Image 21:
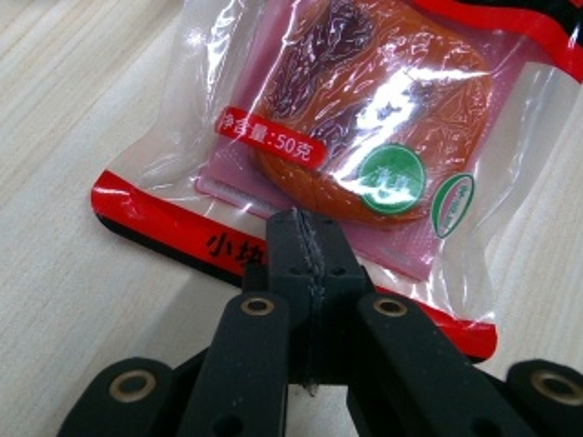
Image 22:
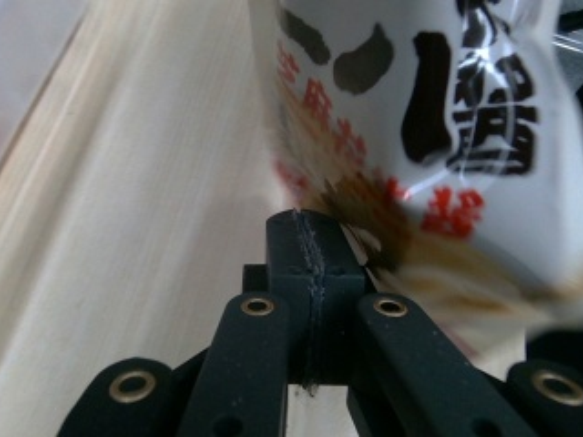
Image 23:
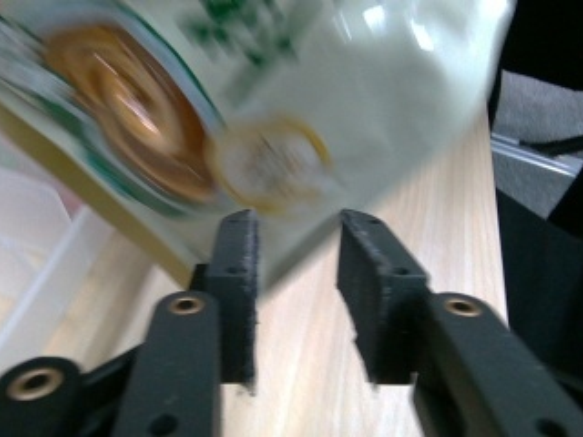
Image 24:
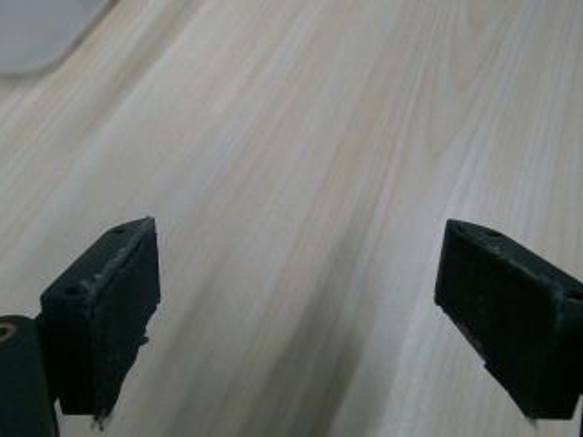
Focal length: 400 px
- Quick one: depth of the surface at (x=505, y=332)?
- Looks like 7.9 centimetres.
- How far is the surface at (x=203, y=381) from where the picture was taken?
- 11.9 centimetres.
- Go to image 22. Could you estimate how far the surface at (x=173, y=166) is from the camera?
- Roughly 16.6 centimetres.
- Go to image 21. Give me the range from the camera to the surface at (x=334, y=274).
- I'd say 7.4 centimetres.
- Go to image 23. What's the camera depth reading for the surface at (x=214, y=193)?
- Depth: 13.6 centimetres.
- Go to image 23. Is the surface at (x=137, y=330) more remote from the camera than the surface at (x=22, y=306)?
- yep
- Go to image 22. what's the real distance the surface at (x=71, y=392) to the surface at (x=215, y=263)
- It comes to 6.7 centimetres.
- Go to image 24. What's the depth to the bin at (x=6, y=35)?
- 15.0 centimetres.
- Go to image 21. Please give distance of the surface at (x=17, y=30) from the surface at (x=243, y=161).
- My estimate is 8.9 centimetres.
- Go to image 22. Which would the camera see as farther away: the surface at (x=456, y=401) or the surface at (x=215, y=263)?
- The surface at (x=215, y=263) is deeper.
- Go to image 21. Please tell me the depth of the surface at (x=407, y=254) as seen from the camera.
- Maybe 10.4 centimetres.
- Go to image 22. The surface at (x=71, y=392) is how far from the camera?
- The surface at (x=71, y=392) sits about 13.0 centimetres away.
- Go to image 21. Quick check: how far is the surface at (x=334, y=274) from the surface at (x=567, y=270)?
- Straight line: 10.3 centimetres.
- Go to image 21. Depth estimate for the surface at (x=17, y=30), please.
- I'd estimate 11.9 centimetres.
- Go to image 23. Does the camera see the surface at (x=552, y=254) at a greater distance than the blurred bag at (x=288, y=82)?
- yep
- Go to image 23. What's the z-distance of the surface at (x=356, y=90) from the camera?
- 11.9 centimetres, roughly.
